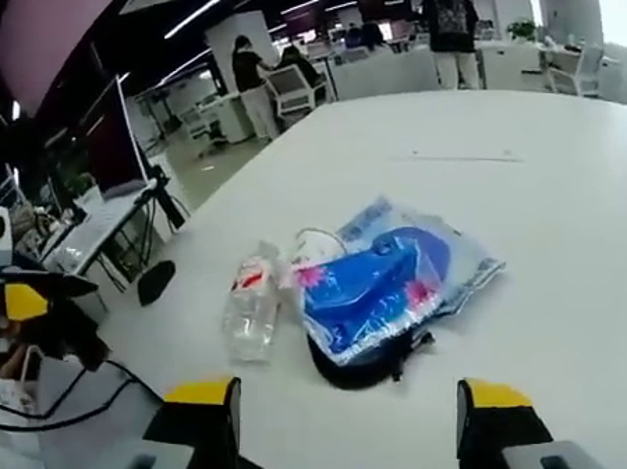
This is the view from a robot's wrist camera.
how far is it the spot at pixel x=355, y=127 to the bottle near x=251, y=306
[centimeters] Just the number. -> 66.6
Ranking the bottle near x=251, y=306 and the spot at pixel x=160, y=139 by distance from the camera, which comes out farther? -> spot at pixel x=160, y=139
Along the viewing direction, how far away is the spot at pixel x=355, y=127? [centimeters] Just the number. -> 82.1
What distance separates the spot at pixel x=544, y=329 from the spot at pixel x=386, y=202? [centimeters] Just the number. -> 28.1
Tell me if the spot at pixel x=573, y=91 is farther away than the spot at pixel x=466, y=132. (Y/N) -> Y
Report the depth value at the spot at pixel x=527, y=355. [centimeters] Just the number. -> 20.3
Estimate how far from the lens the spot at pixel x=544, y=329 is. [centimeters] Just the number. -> 21.3
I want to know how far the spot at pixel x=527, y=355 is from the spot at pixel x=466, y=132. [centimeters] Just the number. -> 54.9
